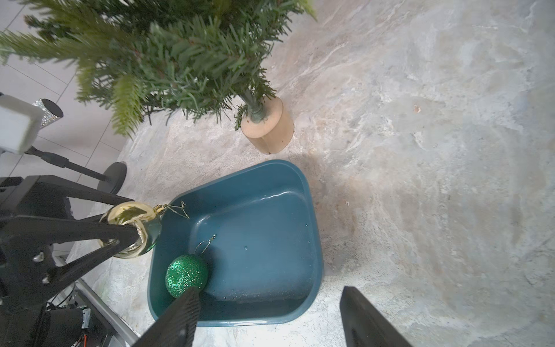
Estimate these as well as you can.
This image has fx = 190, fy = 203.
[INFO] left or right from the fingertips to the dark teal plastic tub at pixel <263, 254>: left
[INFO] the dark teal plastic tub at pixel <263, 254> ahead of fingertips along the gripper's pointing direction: 0.144 m
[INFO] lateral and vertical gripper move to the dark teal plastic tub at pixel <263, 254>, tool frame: left: 0.010 m and down: 0.122 m
